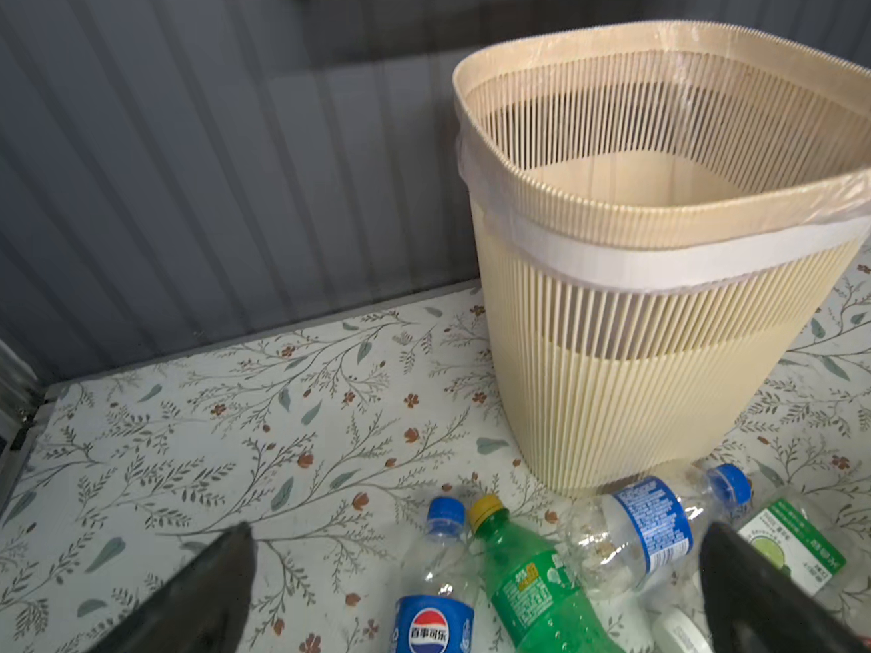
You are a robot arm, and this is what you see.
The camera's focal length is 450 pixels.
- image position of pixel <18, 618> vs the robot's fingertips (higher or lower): lower
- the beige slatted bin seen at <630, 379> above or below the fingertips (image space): above
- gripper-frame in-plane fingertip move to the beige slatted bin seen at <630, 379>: right by 0.10 meters, down by 0.08 meters
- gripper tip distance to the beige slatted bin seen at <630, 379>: 0.20 meters
